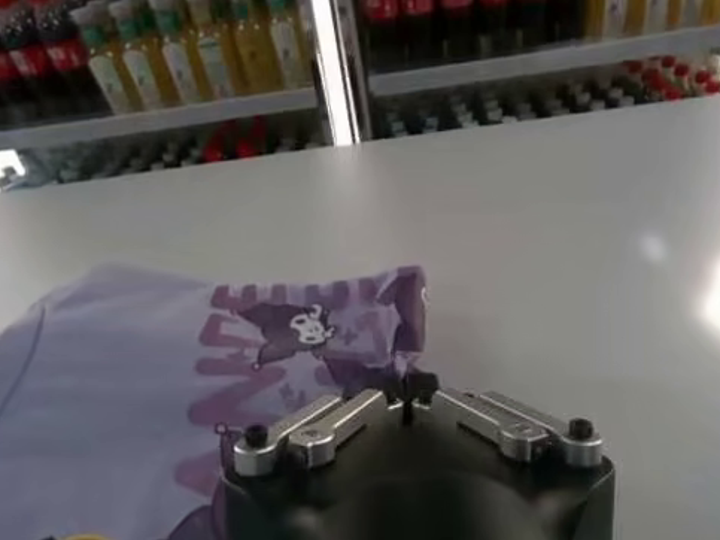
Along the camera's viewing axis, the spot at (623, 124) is 44.1 centimetres out.
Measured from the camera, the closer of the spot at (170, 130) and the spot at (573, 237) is the spot at (573, 237).
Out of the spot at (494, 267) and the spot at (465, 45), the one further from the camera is the spot at (465, 45).
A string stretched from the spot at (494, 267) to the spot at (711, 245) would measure 13.3 centimetres.
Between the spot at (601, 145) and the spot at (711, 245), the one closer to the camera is the spot at (711, 245).
